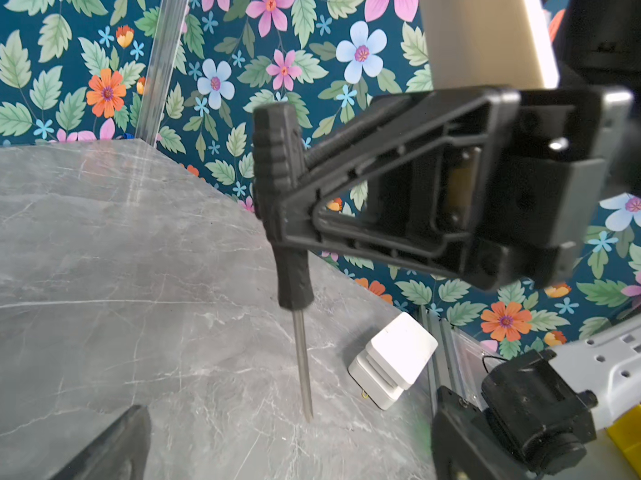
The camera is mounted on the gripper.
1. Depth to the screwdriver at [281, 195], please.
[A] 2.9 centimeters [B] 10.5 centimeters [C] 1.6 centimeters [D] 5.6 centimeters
[B] 10.5 centimeters
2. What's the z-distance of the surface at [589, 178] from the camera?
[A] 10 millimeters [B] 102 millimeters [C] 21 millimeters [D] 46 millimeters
[B] 102 millimeters
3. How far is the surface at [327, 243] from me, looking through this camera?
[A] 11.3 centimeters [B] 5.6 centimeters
[A] 11.3 centimeters
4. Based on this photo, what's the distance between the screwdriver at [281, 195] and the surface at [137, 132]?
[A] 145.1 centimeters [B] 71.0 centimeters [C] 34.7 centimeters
[B] 71.0 centimeters
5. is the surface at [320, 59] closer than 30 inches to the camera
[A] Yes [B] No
[A] Yes
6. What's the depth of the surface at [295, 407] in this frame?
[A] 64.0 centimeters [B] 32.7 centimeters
[B] 32.7 centimeters
